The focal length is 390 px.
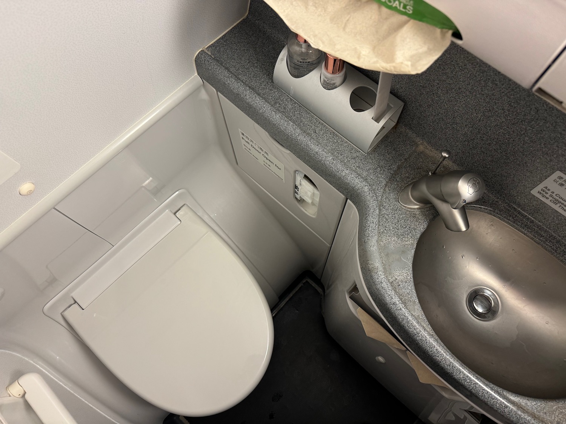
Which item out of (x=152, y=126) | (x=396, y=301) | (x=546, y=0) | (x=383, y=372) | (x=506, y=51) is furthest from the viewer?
(x=383, y=372)

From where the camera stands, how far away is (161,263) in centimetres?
105

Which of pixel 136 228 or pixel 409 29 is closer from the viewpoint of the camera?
pixel 409 29

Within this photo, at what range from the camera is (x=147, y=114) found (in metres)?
0.88

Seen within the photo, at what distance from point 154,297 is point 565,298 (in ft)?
2.95

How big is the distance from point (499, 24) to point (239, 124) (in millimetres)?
616

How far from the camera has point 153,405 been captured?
1.07 metres

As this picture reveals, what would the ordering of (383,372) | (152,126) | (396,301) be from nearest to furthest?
(396,301) → (152,126) → (383,372)

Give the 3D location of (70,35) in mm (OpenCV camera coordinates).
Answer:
(-333, -278, 605)

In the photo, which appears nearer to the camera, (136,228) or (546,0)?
(546,0)

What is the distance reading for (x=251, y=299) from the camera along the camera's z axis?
1018 mm

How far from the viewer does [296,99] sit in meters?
0.77

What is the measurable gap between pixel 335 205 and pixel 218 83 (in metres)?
0.37

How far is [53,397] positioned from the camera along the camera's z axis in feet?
2.63

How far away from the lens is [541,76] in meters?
0.48

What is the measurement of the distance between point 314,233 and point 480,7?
71 centimetres

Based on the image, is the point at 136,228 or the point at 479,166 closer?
the point at 479,166

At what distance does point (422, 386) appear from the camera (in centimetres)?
89

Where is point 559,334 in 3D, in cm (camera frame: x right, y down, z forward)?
(47, 21, 65)

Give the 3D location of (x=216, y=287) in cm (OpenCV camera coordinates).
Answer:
(-18, 20, 103)

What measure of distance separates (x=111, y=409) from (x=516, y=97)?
1202mm

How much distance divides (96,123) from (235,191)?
0.53 m

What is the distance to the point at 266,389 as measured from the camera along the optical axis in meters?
1.30
